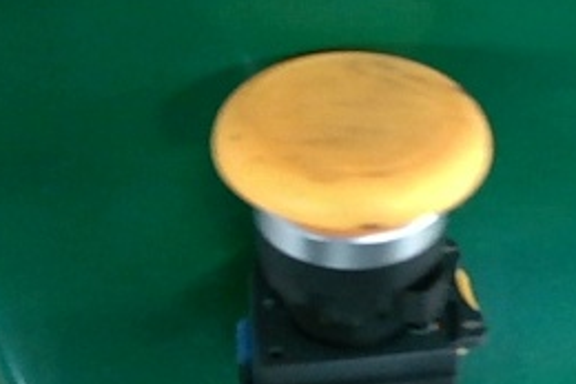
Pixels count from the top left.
### Does the yellow-orange-capped button have a width larger than 1.6 cm?
yes

### Work out how far the yellow-orange-capped button is from the camera's viewpoint. I need it in centimetres.
roughly 11.6 cm

